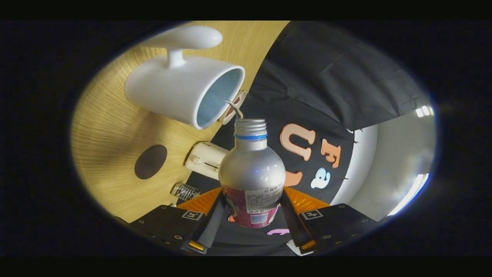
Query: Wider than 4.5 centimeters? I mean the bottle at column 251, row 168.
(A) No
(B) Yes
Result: (B)
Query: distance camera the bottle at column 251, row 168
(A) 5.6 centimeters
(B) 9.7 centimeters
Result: (B)
